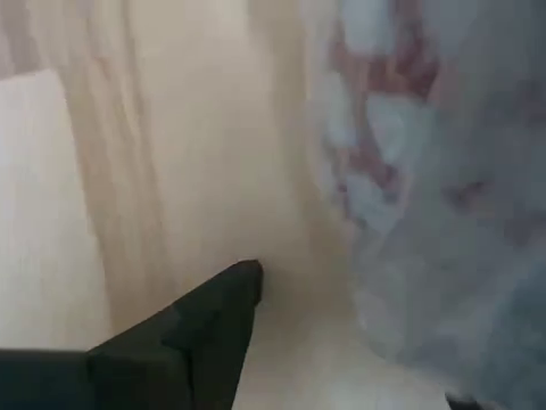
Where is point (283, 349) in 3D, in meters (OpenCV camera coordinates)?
(0.003, 0.040, 0.103)

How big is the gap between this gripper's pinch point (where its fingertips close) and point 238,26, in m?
0.077

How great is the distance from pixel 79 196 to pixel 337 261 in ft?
0.243

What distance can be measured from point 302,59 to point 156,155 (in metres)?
0.051

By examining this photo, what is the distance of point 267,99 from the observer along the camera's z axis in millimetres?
108

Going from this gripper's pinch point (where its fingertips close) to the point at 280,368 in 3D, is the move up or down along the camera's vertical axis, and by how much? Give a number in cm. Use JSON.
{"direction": "down", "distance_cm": 2.6}

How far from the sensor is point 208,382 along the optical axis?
67 millimetres

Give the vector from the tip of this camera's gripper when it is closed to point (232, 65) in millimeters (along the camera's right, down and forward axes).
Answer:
(-30, -60, 1)

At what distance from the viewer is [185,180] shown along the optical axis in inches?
4.19

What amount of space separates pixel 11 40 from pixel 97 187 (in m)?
0.048

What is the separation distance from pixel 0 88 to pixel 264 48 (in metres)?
0.075

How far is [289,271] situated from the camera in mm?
105

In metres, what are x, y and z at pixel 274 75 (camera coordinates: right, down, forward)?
(0.001, -0.038, 0.109)

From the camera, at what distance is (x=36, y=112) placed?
4.22 inches

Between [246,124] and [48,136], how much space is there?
5.5 centimetres

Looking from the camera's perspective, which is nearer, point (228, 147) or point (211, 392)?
point (211, 392)

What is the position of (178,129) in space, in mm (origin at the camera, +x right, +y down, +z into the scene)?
(-27, -22, 107)

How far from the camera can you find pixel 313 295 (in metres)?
0.105

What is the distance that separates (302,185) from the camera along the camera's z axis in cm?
10.7

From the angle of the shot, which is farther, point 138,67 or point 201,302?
point 138,67

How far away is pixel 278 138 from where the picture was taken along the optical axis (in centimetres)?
10.7

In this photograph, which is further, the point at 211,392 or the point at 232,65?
the point at 232,65

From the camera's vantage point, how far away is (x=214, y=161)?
0.350ft
